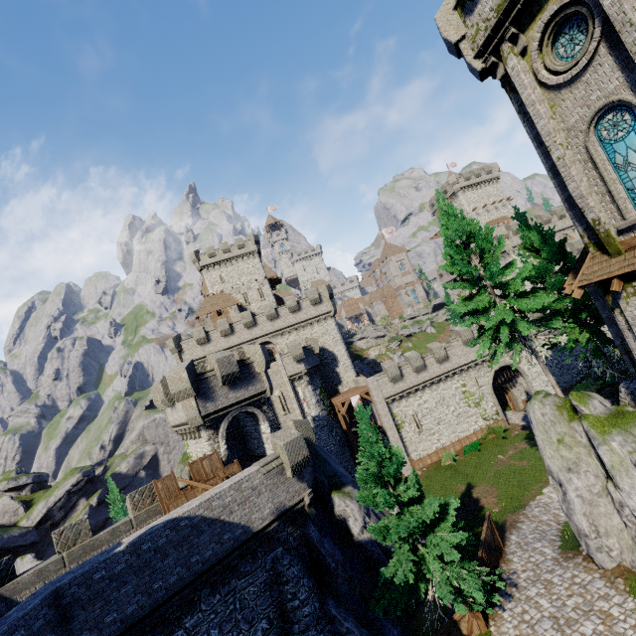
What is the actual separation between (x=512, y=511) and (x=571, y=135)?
23.2m

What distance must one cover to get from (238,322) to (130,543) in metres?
29.2

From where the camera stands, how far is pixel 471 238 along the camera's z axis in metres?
18.3

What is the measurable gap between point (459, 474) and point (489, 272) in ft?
72.6

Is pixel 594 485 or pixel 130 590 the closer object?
pixel 130 590

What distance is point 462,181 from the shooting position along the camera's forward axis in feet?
207

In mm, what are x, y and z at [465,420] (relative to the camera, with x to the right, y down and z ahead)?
(16779, 11694, 36156)

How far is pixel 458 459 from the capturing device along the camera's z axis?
3331cm

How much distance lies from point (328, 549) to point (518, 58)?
24.4 metres

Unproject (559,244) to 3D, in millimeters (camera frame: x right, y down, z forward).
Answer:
(15361, -4637, 20188)

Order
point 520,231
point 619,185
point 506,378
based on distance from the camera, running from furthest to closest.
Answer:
point 506,378 > point 520,231 > point 619,185

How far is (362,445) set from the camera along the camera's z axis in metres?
15.5

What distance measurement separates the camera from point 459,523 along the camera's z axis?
605 inches

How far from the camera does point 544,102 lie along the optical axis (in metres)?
12.9

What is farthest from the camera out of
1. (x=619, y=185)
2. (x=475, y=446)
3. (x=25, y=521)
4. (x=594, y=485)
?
(x=25, y=521)

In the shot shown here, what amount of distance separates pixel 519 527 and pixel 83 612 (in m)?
22.8

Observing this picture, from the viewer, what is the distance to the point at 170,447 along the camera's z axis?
239 feet

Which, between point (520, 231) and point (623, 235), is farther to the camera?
point (520, 231)

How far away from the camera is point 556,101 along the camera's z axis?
12.5 metres

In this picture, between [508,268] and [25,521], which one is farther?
[25,521]

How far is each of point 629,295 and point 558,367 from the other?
32669 millimetres

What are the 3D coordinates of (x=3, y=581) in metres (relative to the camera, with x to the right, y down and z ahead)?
(-12.80, 10.73, 12.94)

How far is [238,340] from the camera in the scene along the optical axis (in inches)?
1570
